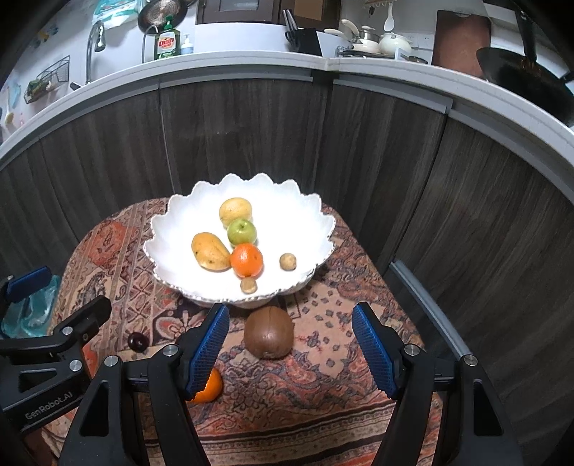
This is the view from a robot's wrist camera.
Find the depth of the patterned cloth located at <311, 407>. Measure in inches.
Somewhere near 7.6 in.
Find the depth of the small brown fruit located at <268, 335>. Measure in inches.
Somewhere near 8.4 in.
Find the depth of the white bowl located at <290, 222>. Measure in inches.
Somewhere near 15.3 in.
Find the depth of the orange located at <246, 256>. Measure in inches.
Somewhere near 11.5 in.
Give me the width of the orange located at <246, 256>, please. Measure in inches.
Looks like 1.8 in.
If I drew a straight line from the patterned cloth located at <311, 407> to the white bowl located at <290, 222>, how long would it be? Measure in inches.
~11.6 in
